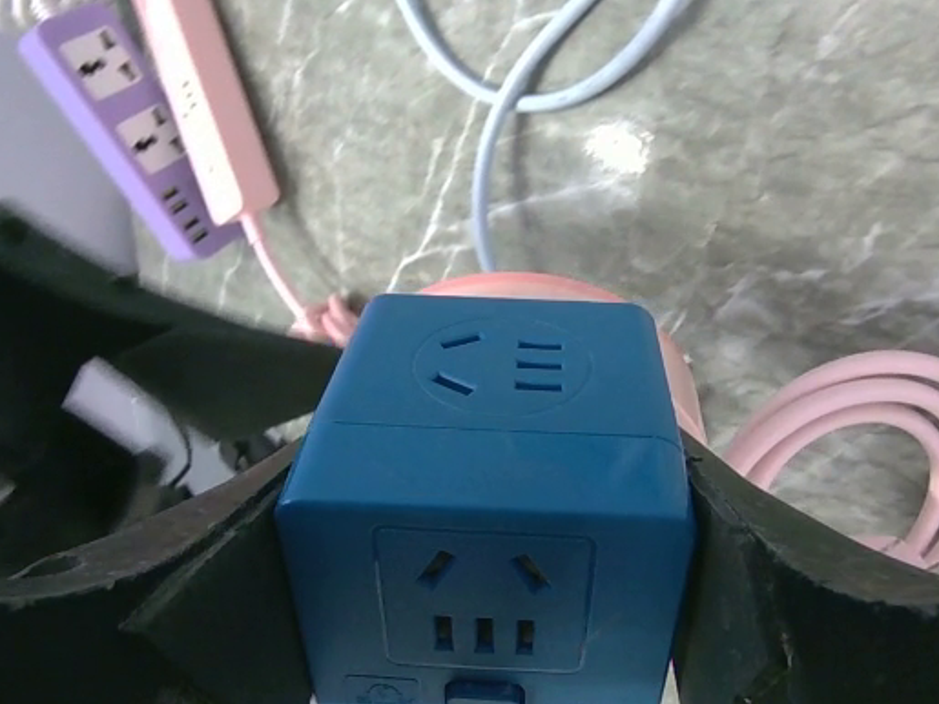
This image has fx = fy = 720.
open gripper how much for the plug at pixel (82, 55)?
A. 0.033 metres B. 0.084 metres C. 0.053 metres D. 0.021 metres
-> C. 0.053 metres
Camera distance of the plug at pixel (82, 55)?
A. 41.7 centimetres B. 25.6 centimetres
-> A. 41.7 centimetres
